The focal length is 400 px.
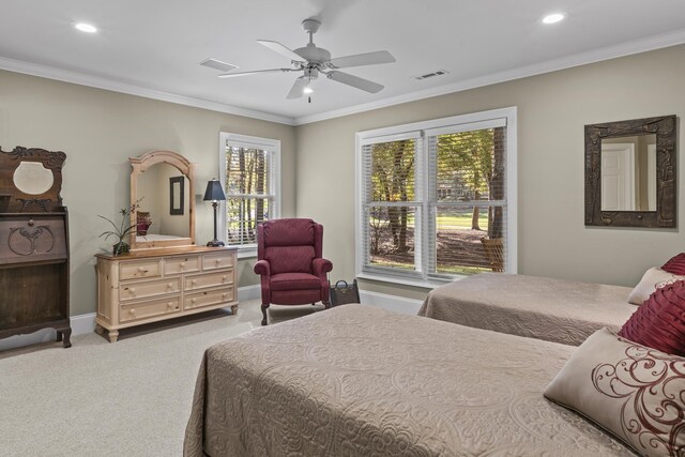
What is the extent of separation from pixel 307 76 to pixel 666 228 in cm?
310

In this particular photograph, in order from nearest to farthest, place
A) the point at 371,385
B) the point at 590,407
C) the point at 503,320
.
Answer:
the point at 590,407 → the point at 371,385 → the point at 503,320

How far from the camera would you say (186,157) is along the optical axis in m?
5.01

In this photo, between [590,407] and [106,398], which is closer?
[590,407]

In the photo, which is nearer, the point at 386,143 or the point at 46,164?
the point at 46,164

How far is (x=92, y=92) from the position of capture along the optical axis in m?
4.19

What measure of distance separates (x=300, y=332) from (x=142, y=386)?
1.67m

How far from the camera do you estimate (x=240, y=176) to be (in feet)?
18.4

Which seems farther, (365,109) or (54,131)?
(365,109)

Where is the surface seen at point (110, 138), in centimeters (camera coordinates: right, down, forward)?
(-252, -98, 433)

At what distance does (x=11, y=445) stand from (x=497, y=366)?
8.52 ft

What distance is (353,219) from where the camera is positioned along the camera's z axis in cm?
549

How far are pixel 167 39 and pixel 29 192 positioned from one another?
2048 millimetres

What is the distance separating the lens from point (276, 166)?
19.6 ft

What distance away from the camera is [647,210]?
10.8 feet

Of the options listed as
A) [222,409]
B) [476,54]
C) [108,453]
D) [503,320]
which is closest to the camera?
[222,409]

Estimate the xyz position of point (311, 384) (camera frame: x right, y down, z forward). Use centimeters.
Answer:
(-11, 56, 143)

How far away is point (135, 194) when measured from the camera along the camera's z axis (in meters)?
4.51

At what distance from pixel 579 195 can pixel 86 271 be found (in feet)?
16.3

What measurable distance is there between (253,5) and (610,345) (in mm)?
2766

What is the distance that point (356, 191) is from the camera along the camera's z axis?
541cm

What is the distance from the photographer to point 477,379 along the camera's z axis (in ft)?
4.78

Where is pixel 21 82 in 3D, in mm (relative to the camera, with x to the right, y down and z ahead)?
(-3018, -1370, 3754)
